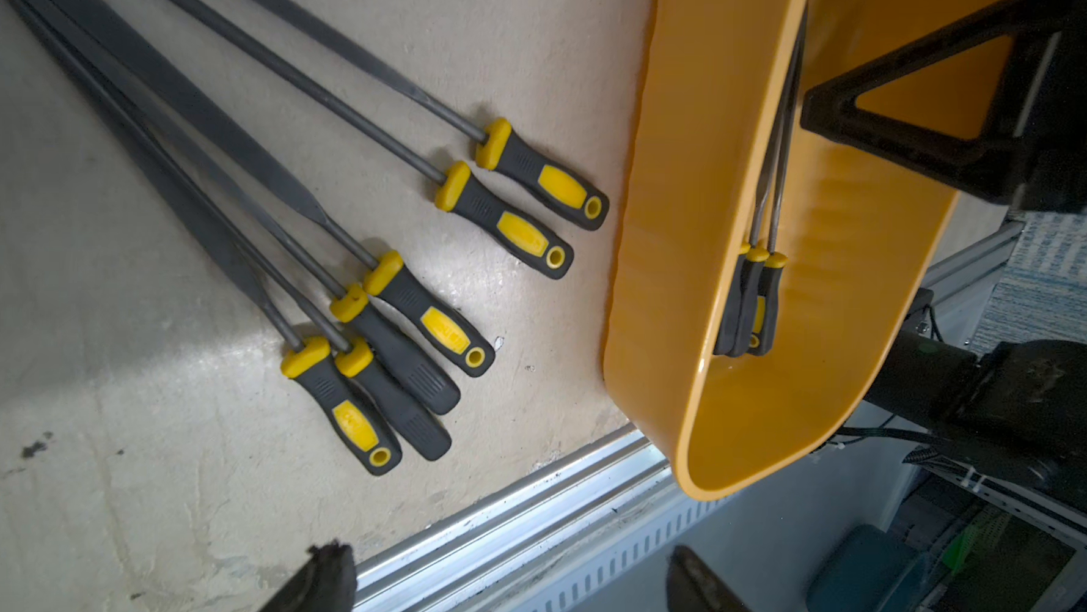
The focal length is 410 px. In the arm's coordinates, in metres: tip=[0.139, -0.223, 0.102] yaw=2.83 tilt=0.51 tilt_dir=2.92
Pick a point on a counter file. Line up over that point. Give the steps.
Counter file: pixel (429, 321)
Where the gripper would land: (414, 399)
Offset right in the picture ~ 0.009 m
Offset up in the picture ~ 0.027 m
Picture right, in the arm's axes = (cos(yaw), sin(yaw)) = (cos(2.83), sin(2.83)) = (-0.952, 0.307)
Picture up, in the arm's axes = (-sin(yaw), cos(yaw)) = (-0.307, -0.952)
Move = offset right * picture right + offset up * picture up = 0.009 * (-0.952, 0.307) + 0.027 * (-0.307, -0.952) = (-0.017, -0.023) m
New position = tip + move = (0.139, -0.223) + (-0.017, -0.023) = (0.122, -0.246) m
Length of the move = sqrt((-0.017)**2 + (-0.023)**2) = 0.029 m
Lined up already (within 0.02 m)? 0.029 >= 0.02, so no
